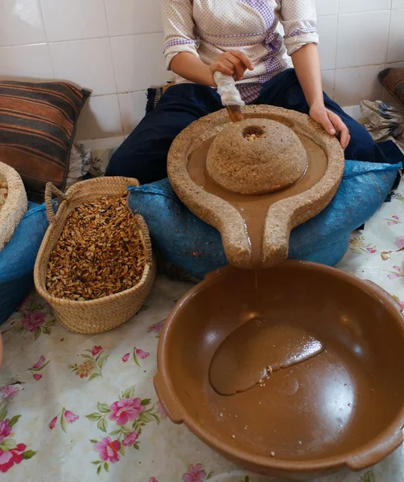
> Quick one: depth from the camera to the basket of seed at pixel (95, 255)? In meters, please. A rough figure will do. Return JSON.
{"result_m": 1.6}
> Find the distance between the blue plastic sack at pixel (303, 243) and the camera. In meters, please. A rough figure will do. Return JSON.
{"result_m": 1.5}
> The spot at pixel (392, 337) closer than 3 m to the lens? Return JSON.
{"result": true}
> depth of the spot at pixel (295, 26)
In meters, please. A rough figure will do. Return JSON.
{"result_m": 1.8}
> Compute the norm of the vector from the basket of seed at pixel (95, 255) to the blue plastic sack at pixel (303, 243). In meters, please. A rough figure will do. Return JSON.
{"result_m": 0.5}
